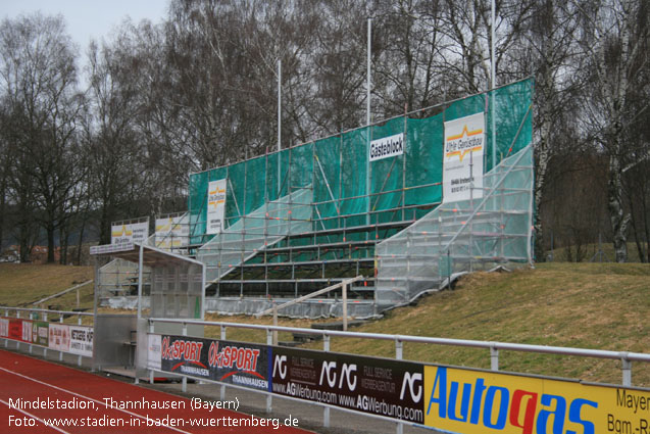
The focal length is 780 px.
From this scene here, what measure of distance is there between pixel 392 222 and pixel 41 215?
40210 mm

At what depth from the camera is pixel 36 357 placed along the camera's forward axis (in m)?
21.7

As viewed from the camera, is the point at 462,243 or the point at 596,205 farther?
the point at 596,205

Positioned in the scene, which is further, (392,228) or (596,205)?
(596,205)

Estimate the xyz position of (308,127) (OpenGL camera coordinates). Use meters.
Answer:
(-0.95, 5.25, -45.84)

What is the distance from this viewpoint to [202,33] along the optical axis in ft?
151

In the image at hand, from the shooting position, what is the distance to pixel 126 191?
2360 inches

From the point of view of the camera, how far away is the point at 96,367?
17625 millimetres

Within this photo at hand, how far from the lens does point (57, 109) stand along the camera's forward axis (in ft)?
191

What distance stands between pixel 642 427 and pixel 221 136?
41973mm

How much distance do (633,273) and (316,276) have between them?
10.4m

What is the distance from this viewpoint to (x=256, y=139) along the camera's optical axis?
157 ft

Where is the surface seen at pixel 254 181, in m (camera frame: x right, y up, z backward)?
(-3.39, 1.72, -37.78)

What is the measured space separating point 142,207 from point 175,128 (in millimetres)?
16996

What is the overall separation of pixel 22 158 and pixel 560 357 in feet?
173

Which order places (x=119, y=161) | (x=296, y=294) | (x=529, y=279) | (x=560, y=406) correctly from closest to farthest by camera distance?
1. (x=560, y=406)
2. (x=529, y=279)
3. (x=296, y=294)
4. (x=119, y=161)

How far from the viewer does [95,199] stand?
61125mm

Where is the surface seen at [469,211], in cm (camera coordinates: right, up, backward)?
(429, 15, -2320)

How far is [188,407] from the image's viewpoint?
1267 cm

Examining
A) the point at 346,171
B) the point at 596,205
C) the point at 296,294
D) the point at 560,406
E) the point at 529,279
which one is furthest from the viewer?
the point at 596,205

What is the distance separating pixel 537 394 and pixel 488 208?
16.4 metres

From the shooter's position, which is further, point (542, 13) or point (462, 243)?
point (542, 13)

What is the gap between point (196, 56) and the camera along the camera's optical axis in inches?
1811
